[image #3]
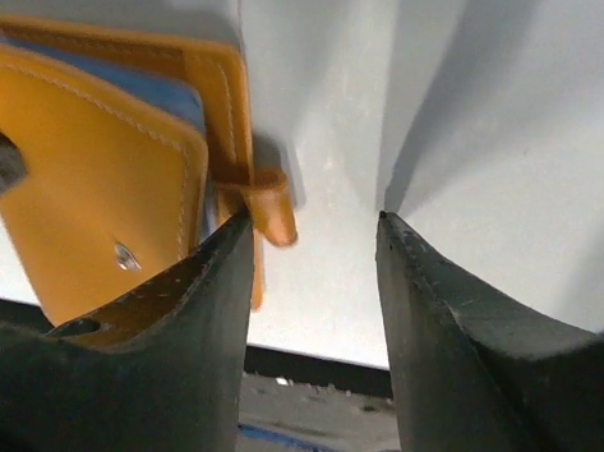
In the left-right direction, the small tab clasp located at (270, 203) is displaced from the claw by 11 mm left.
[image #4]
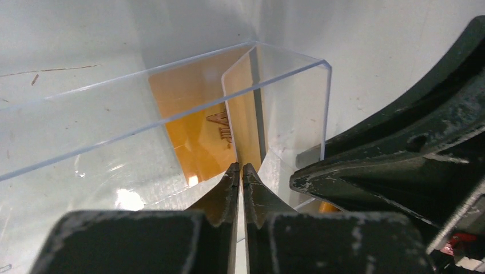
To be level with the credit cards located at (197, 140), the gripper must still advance 18 mm.
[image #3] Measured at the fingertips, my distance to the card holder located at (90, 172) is 58 mm.
